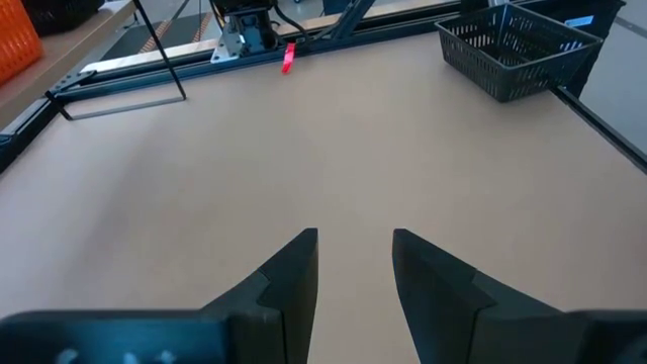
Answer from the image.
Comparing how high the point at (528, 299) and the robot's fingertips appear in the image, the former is lower.
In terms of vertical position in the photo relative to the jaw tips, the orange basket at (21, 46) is further up.
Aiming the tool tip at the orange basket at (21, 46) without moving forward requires 27 cm left and 7 cm up.
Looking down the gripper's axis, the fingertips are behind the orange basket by 20 cm.
